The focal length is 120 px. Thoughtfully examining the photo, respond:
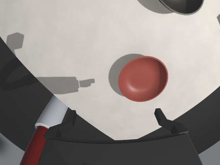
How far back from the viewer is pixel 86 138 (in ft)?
5.82

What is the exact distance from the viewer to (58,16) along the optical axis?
0.628 ft

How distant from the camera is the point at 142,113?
31.3 cm

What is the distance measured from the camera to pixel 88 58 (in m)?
0.24

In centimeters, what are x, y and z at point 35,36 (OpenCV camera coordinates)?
(-16.8, -10.4, 20.9)

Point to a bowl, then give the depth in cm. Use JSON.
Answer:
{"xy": [142, 79], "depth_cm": 25.3}

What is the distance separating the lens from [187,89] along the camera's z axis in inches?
10.65

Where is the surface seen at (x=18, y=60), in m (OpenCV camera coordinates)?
(-1.150, -0.268, 1.106)

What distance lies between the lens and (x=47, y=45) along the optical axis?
22.1 centimetres

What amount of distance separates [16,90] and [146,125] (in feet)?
5.96

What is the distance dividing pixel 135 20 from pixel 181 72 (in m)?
0.17

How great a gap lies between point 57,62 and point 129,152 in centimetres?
23.5

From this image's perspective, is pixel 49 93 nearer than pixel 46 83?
No

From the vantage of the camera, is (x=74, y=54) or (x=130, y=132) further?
(x=130, y=132)

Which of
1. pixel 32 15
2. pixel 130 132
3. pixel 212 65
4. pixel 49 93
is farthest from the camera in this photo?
pixel 49 93

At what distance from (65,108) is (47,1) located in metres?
0.41

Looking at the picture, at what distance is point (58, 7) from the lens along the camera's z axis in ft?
0.59

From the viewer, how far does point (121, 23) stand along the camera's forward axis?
0.20 metres
